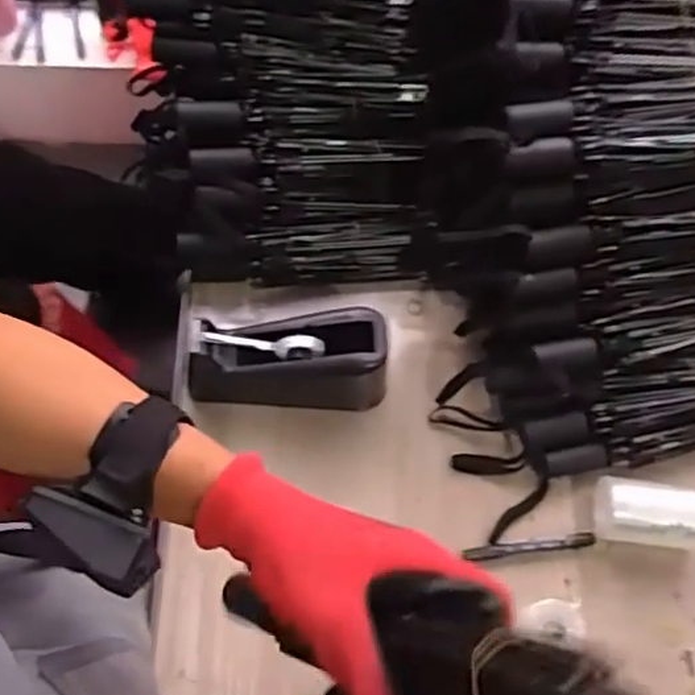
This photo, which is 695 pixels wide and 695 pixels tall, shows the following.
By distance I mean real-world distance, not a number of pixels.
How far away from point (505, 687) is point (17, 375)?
263 millimetres

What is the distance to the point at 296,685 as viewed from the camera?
673 millimetres

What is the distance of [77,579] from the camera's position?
0.496 meters

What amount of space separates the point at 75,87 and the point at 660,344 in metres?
1.216

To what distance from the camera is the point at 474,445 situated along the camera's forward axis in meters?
0.772

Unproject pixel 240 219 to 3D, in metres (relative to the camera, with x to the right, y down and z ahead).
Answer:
(-0.109, -0.128, 0.760)

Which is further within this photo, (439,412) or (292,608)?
(439,412)

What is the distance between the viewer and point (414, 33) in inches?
30.52

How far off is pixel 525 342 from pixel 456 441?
131 millimetres

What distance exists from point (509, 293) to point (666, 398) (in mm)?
203

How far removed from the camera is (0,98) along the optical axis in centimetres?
147.5

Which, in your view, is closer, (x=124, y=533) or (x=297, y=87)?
(x=124, y=533)

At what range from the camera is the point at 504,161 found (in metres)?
0.666

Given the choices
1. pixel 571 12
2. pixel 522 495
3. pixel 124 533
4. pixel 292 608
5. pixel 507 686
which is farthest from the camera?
pixel 522 495

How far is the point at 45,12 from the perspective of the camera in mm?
1475

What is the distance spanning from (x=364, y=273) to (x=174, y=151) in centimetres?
23.7

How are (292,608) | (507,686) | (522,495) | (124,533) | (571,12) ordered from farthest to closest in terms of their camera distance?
1. (522,495)
2. (571,12)
3. (124,533)
4. (292,608)
5. (507,686)

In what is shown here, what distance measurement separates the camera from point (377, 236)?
796mm

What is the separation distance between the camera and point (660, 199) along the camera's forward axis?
69.1cm

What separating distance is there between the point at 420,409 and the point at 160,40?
17.65 inches

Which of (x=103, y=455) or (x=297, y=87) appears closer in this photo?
(x=103, y=455)

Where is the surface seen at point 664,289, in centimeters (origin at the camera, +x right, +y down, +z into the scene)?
(29.7, -5.3, 72.5)

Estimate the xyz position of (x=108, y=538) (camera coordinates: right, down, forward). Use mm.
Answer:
(-115, 92, 351)
